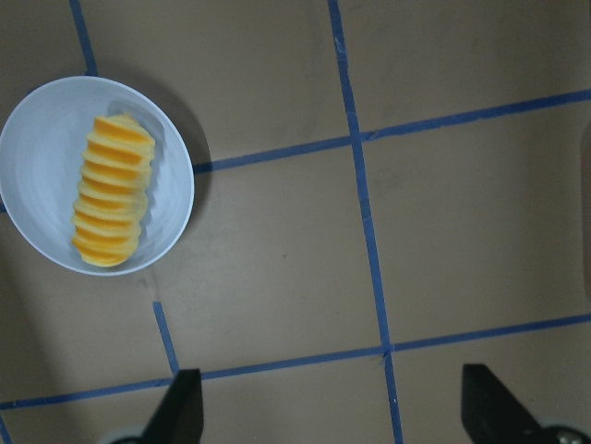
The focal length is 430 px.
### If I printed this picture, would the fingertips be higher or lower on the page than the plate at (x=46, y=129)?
Lower.

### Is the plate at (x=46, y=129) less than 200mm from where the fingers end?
No.

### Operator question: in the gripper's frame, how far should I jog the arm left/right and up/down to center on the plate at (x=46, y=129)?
270mm to the left, 126mm up.

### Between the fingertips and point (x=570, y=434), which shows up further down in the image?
Point (x=570, y=434).

